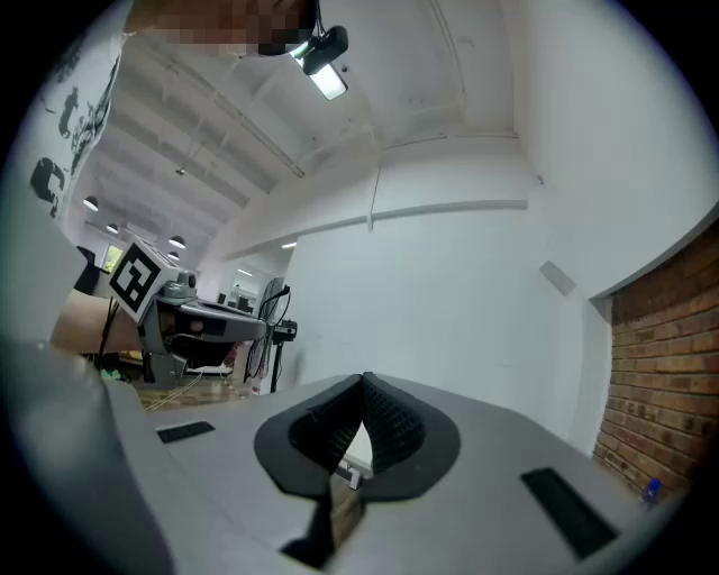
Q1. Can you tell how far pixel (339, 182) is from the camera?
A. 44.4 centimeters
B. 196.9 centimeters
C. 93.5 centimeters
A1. B

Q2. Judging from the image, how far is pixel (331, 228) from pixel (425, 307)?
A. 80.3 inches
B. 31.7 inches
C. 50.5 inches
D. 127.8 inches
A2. C

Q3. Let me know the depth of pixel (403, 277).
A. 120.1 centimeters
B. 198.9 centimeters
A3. A

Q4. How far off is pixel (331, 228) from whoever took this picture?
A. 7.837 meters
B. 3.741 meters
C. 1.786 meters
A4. C

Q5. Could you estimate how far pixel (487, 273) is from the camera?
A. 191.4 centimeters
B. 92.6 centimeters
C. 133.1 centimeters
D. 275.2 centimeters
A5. B

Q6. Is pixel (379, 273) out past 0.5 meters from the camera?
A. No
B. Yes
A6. B

